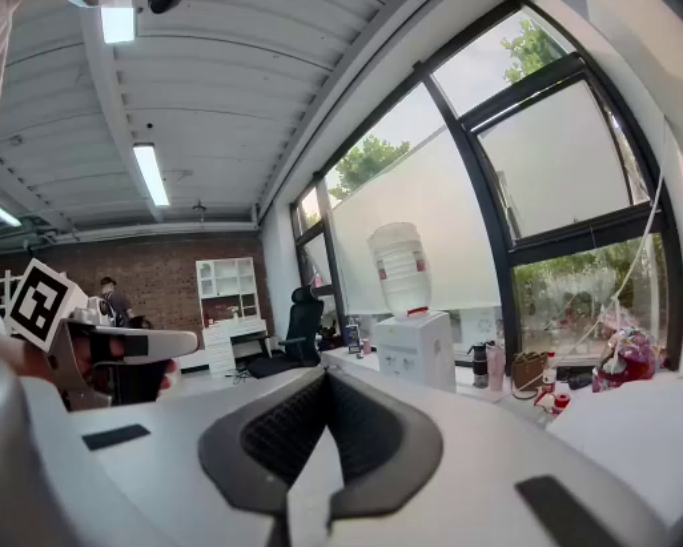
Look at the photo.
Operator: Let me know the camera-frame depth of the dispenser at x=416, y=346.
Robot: 0.837 m.
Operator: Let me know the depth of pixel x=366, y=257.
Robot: 1.979 m.
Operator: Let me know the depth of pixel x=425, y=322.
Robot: 0.866 m.
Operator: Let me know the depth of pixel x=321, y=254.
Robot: 2.735 m.
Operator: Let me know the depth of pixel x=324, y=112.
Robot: 1.576 m.
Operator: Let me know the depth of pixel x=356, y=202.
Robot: 2.004 m.
